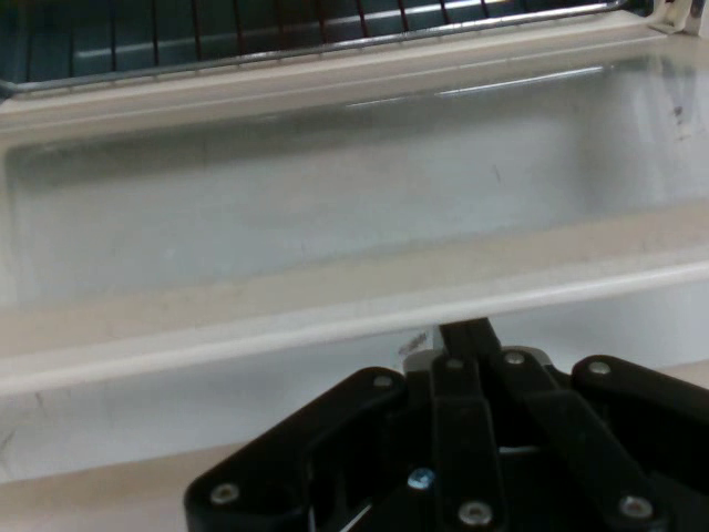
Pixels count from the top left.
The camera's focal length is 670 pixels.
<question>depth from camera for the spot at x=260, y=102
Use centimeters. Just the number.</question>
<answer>39.9</answer>
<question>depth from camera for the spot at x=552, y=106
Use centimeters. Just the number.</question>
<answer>41.4</answer>
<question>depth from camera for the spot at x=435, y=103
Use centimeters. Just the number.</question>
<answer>41.7</answer>
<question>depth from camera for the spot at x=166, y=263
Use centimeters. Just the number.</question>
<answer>38.0</answer>
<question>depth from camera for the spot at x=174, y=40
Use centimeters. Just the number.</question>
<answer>43.0</answer>
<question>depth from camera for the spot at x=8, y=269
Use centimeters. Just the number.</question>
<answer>37.6</answer>
